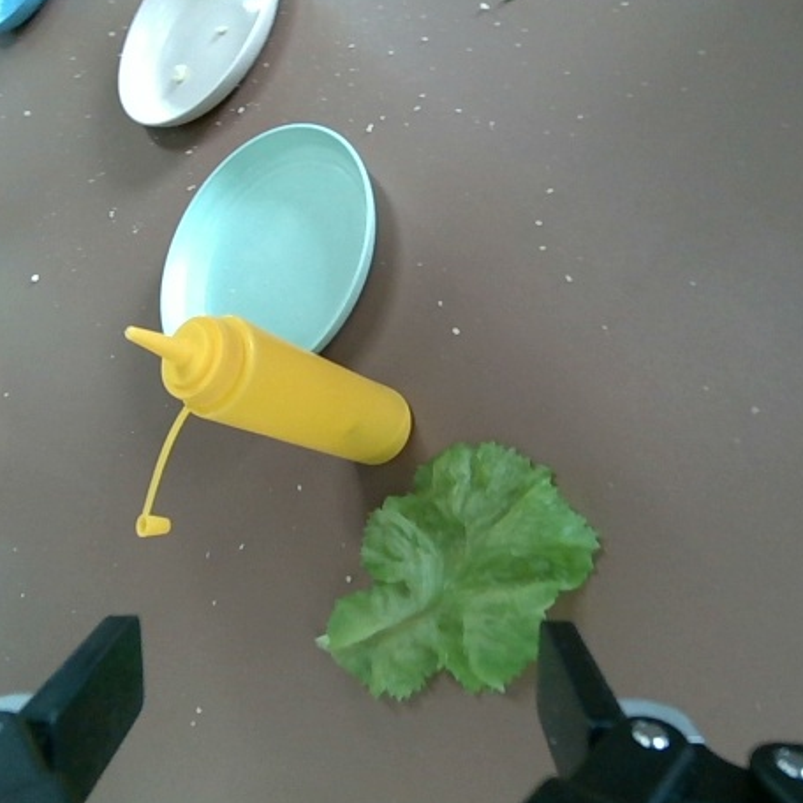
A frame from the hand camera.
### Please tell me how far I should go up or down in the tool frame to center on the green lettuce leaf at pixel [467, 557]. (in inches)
2 down

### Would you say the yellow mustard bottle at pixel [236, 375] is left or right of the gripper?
left

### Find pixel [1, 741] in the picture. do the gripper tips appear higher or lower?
higher

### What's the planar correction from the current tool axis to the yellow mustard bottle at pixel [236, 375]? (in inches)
2 to the left / 2 up

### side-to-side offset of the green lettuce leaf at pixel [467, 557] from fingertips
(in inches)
2 to the right

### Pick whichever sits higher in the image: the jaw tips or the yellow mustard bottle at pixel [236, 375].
the yellow mustard bottle at pixel [236, 375]

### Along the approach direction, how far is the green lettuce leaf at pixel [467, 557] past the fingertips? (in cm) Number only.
18

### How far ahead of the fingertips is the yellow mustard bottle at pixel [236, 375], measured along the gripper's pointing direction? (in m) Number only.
0.14

